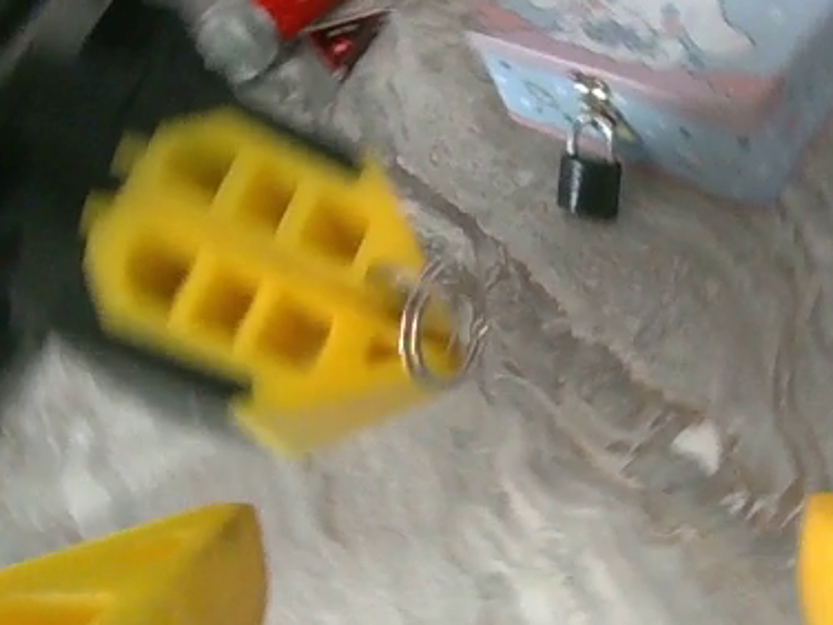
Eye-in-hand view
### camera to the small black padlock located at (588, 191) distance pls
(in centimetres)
That's 43.0 cm.

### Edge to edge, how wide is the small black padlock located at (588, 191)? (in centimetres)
That'd be about 3.1 cm.

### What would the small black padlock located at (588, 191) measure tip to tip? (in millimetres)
I'd guess 53 mm.

